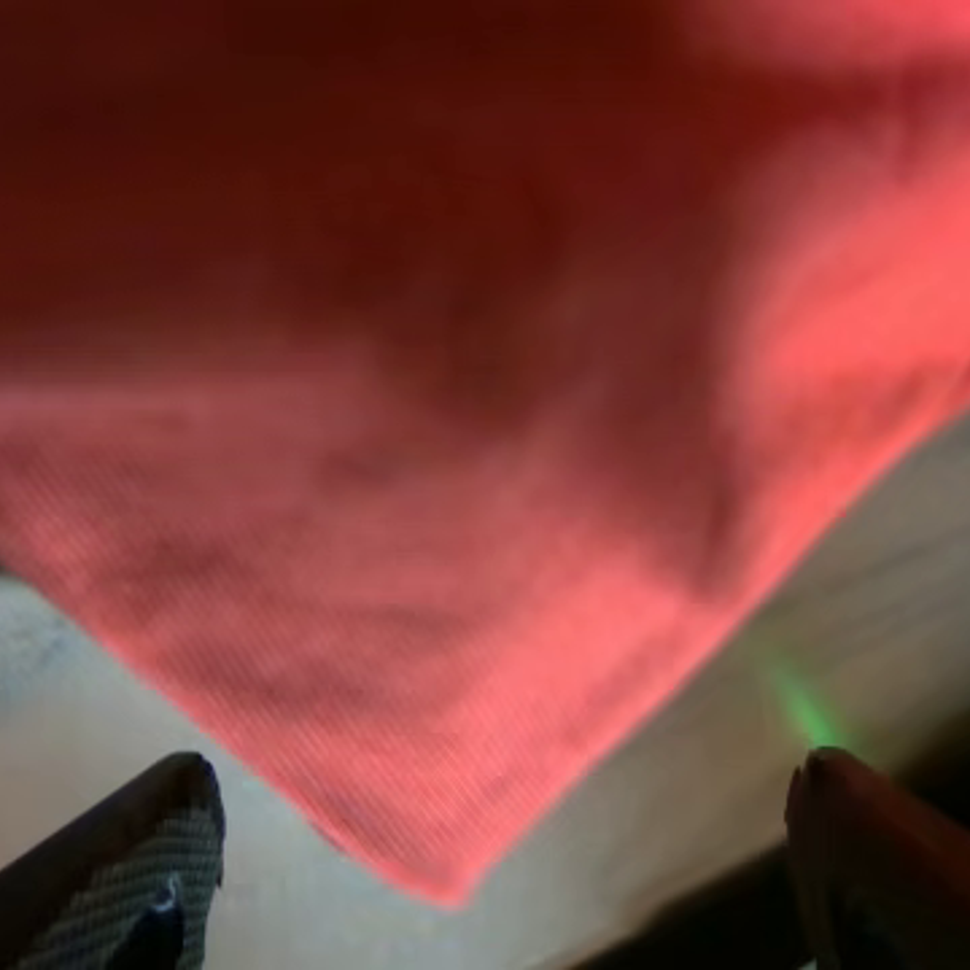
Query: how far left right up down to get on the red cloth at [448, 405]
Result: Left 0.6 cm, then up 3.4 cm.
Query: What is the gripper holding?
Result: Nothing visible between its fingertips
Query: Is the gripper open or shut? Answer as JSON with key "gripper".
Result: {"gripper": "open"}
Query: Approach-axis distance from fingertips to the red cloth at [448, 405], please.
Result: ~3.0 cm.
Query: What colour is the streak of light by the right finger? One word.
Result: Green
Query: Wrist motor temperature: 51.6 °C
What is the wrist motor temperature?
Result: The wrist motor temperature is 51.6 °C.
